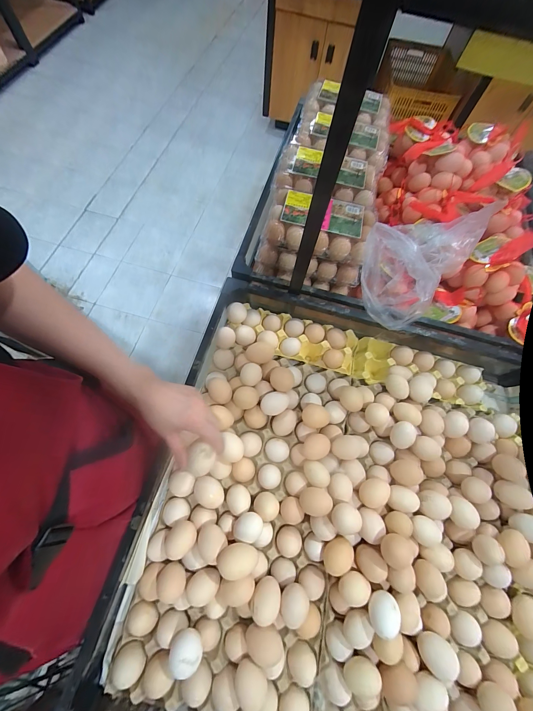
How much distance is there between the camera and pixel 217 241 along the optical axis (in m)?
1.598

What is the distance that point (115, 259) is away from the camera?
1.563 metres

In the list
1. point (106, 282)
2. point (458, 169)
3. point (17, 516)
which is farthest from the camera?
point (106, 282)

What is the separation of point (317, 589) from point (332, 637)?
6.5cm

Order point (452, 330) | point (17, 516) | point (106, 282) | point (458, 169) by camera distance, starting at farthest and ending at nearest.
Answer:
1. point (106, 282)
2. point (458, 169)
3. point (452, 330)
4. point (17, 516)

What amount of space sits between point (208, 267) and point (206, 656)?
4.951 ft

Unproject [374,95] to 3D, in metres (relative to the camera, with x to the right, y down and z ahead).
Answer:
(0.271, -0.654, 0.699)

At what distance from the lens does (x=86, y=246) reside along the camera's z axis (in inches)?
62.03

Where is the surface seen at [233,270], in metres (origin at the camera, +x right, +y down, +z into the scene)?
(-0.069, -0.181, 0.593)

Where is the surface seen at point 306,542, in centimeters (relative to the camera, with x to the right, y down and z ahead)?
(6.7, 31.7, 47.1)

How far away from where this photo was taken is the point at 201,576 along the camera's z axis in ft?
1.393

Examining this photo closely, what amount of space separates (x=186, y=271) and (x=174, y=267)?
0.242 ft

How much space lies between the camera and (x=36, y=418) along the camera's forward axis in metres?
0.216

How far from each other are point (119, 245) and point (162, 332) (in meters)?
0.631

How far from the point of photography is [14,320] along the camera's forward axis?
1.011 ft

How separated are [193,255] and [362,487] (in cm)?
147.6

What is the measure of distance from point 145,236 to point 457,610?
1.888m

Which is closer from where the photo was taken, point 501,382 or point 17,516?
point 17,516

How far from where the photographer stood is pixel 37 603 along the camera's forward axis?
26.7cm

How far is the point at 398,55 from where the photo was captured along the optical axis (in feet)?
5.251

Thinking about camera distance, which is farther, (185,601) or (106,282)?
(106,282)

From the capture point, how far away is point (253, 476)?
19.87 inches

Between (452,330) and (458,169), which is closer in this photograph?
(452,330)
